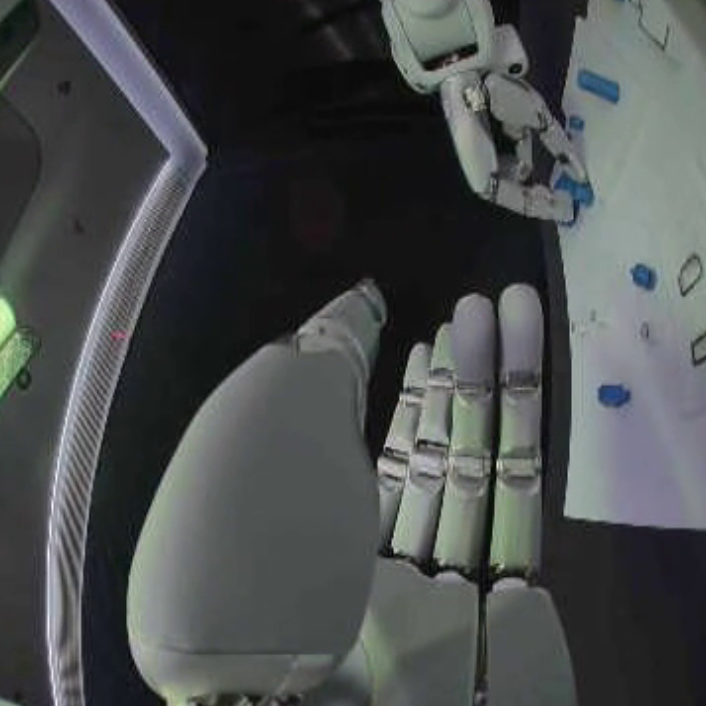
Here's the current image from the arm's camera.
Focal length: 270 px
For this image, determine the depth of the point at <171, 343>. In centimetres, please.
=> 99.2 cm.
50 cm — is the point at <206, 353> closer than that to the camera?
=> no
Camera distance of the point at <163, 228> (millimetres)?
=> Approximately 1266 mm.
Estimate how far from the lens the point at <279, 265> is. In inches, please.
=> Estimated at 35.5 in.
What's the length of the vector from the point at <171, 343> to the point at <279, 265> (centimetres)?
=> Just about 57.5 cm.
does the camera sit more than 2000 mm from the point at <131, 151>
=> no
